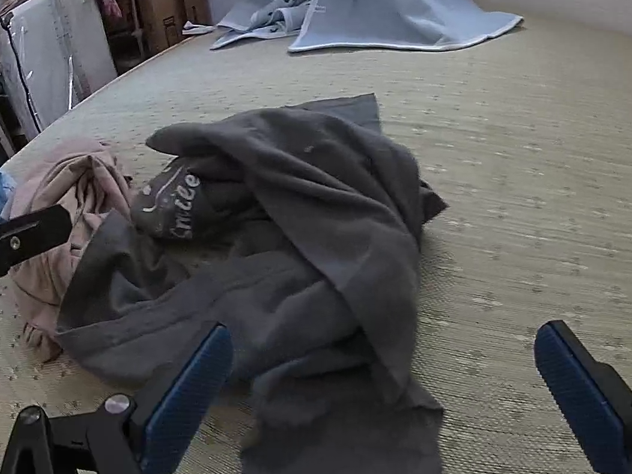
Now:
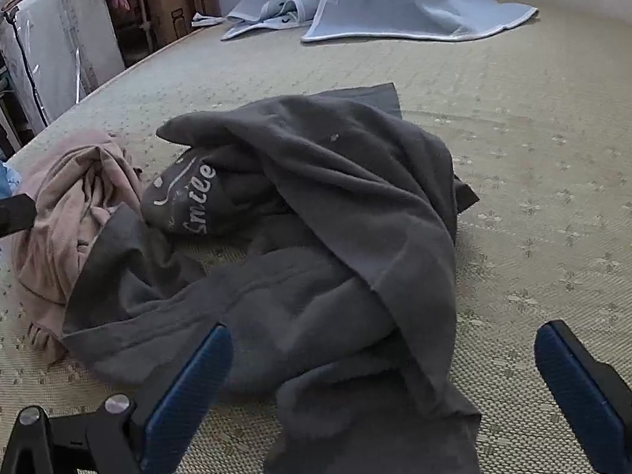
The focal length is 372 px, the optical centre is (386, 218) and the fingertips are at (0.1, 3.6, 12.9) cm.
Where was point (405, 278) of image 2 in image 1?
[369, 280]
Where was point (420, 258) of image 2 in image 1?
[384, 262]
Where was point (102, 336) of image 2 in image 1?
[94, 334]
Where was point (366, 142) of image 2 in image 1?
[337, 153]
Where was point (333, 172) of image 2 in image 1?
[306, 182]
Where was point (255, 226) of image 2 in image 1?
[236, 231]
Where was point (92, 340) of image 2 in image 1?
[84, 338]
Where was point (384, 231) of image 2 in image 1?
[351, 237]
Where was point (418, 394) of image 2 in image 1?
[385, 388]
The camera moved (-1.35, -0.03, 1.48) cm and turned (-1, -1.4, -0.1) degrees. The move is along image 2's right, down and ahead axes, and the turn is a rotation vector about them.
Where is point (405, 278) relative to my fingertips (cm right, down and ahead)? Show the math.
Same point in image 1: (369, 280)
Lens distortion: small
Corrected for the turn = (369, 280) rotated by (1, 1.4, 0.1) degrees = (378, 273)
Disparity in x = 378 - 405 = -27 px
Pixels from centre = 378 - 386 = -8 px
Depth = (focal length * move right - pixels from centre * move ahead) / disparity = (372 * (-1.35) - (-8) * 1.48) / (-27) = (-502.2 - (-11.84)) / (-27) = -490.36 / (-27) = 18.2 cm
Right of the camera = (x - centre x) * depth / focal length = (405 - 386) * 18.2 / 372 = 0.9 cm
Down from the camera = (y - centre y) * depth / focal length = (278 - 218) * 18.2 / 372 = 2.9 cm
From the fingertips = (right, down, depth) - fingertips = (0.9, 2.9, 18.2) - (0.1, 3.6, 12.9) = (0.8, -0.7, 5.3) cm
Between the fingers? no
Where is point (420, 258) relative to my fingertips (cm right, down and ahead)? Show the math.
Same point in image 1: (384, 262)
Lens distortion: small
Corrected for the turn = (384, 262) rotated by (1, 1.4, 0.1) degrees = (393, 255)
Disparity in x = 393 - 420 = -27 px
Pixels from centre = 393 - 386 = 7 px
Depth = (focal length * move right - pixels from centre * move ahead) / disparity = (372 * (-1.35) - 7 * 1.48) / (-27) = (-502.2 - 10.36) / (-27) = -512.56 / (-27) = 19.0 cm
Right of the camera = (x - centre x) * depth / focal length = (420 - 386) * 19.0 / 372 = 1.7 cm
Down from the camera = (y - centre y) * depth / focal length = (258 - 218) * 19.0 / 372 = 2.0 cm
From the fingertips = (right, down, depth) - fingertips = (1.7, 2.0, 19.0) - (0.1, 3.6, 12.9) = (1.6, -1.6, 6.1) cm
Between the fingers? no
